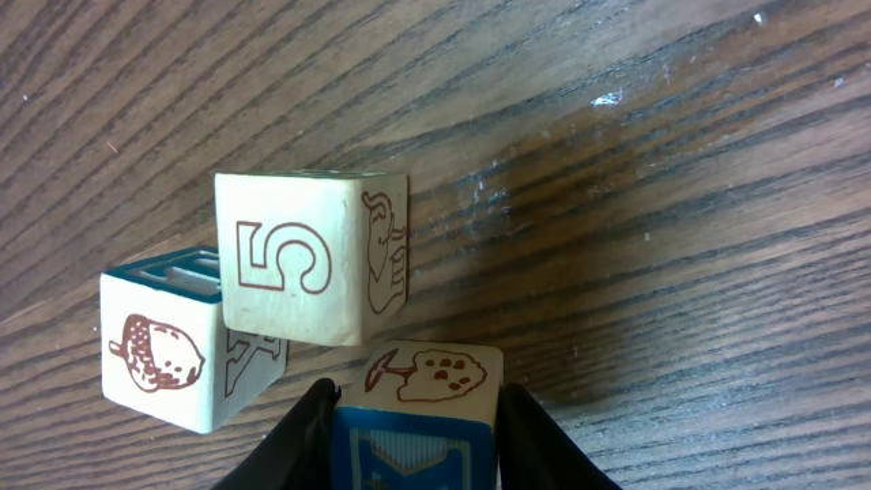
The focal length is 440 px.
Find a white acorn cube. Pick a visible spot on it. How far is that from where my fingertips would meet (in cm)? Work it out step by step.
Where the fingertips would meet: pixel (430, 405), depth: about 9.5 cm
White acorn cube: pixel (188, 368), depth: about 9.1 cm
Ahead = object depth - fingertip depth = 9.1 - 9.5 = -0.4 cm
Right of the fingertips: about -5.1 cm
Down from the fingertips: about -0.9 cm
Distance = sqrt(ahead^2 + right^2 + down^2) = sqrt((-0.4)^2 + (-5.1)^2 + (-0.9)^2) = 5.2 cm
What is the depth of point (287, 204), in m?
0.078
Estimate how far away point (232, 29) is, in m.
0.107
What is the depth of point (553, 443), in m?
0.068
